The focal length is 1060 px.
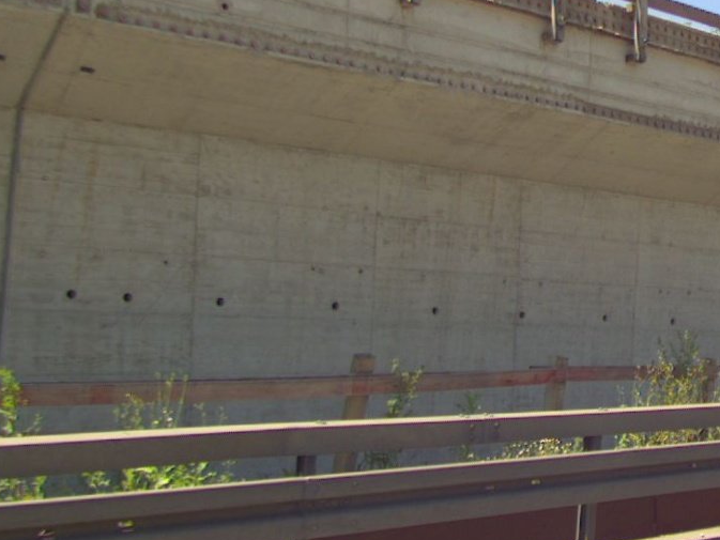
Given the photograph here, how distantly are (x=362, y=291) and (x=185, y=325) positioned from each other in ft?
5.65

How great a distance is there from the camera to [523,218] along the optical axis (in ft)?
37.7

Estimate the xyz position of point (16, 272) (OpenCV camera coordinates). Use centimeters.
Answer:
(-261, 3, 921)

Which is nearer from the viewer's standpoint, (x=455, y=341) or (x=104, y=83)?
(x=104, y=83)

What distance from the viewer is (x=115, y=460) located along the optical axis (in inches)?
211

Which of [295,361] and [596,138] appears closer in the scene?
[295,361]

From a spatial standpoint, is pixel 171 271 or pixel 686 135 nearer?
pixel 171 271

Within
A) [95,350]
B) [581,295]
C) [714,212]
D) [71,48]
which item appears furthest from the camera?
[714,212]

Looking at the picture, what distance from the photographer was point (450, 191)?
1108 centimetres

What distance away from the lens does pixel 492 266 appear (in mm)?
11336

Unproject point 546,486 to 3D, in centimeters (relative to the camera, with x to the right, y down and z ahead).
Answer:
(109, 124, 622)

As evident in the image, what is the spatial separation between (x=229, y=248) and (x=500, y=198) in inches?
118

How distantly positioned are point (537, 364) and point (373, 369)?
5.92ft

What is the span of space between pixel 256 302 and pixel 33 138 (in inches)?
86.4

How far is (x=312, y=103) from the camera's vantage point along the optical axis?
9742mm

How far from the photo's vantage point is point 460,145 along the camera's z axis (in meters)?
10.8

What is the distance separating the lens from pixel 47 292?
9.32 m

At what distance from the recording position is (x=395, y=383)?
8768 millimetres

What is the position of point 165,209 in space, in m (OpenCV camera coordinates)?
(-1.59, -0.49, 9.74)

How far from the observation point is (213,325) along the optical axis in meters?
9.94

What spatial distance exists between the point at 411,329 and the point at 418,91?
2.38 m

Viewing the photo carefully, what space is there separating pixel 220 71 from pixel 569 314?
15.7 feet

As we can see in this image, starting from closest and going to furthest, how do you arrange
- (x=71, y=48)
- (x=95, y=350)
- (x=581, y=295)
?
(x=71, y=48), (x=95, y=350), (x=581, y=295)
